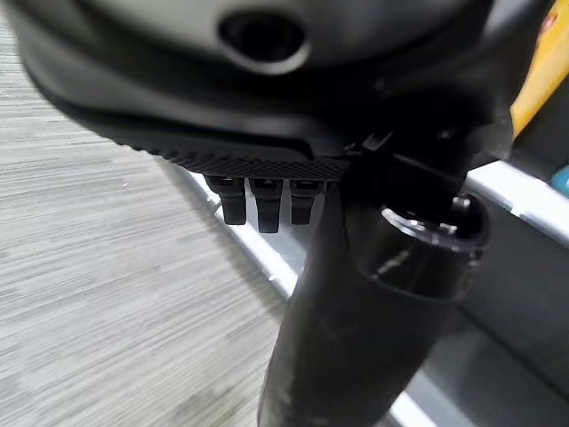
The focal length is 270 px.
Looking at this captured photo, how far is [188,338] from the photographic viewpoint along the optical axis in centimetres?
57.0

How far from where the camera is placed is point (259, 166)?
0.239ft

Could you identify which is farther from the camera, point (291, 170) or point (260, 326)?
point (260, 326)

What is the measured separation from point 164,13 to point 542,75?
458mm

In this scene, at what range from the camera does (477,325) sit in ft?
2.065

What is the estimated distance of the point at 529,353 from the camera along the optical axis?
0.576 metres

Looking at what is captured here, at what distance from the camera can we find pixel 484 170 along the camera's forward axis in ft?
1.016

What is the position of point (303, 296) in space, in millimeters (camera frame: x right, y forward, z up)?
(2, 75, -20)

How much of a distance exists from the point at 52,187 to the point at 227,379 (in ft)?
2.329

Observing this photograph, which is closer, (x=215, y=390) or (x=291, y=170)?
(x=291, y=170)

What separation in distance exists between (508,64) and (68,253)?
81.4 centimetres

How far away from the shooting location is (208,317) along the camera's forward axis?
61.5 cm

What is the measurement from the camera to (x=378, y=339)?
0.212ft

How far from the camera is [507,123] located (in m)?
0.068

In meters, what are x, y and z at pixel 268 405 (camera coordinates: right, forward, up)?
(-0.010, 0.094, -0.063)

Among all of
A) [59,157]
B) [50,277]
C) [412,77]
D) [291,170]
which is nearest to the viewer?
[412,77]

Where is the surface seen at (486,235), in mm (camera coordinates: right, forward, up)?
(41, 59, -2)

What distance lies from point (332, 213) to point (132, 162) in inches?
41.03

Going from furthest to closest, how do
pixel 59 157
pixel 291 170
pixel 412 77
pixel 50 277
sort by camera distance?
1. pixel 59 157
2. pixel 50 277
3. pixel 291 170
4. pixel 412 77

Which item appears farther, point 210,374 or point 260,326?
point 260,326

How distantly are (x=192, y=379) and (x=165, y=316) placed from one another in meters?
0.146

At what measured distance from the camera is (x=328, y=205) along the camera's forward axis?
0.236 ft

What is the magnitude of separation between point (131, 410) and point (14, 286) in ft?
1.164
